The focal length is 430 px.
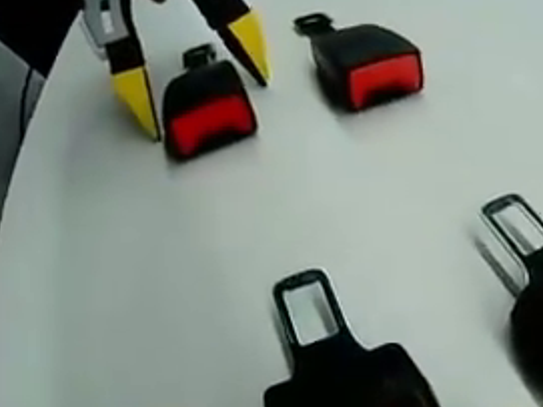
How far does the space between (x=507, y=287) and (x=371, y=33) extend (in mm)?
178

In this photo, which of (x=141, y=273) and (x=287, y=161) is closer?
(x=141, y=273)

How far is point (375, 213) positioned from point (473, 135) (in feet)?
0.25

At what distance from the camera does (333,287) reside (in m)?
0.16

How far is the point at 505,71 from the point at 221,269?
21.9 cm

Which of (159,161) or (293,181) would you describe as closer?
(293,181)

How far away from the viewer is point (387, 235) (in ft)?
0.57

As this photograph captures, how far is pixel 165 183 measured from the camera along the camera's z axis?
0.24 m

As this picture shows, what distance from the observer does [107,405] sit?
0.15m

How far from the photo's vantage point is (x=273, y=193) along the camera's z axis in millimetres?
207

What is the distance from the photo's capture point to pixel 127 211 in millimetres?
228

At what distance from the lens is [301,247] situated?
17.9 cm

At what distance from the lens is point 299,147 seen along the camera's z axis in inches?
8.98

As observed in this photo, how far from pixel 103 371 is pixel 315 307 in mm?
94

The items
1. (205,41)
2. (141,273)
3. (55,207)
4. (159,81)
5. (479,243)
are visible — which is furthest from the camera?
(205,41)

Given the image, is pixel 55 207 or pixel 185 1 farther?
pixel 185 1

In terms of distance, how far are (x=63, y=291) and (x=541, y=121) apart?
0.28m

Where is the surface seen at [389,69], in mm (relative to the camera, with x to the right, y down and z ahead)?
(64, -76, 222)

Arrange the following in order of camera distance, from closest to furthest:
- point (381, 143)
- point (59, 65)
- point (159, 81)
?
1. point (381, 143)
2. point (159, 81)
3. point (59, 65)

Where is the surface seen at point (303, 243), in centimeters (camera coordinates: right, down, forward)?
(1.4, 1.7, 18.1)

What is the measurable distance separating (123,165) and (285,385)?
0.19 m

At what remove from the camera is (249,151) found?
23.6cm

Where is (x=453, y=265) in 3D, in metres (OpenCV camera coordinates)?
(0.071, 0.024, 0.154)
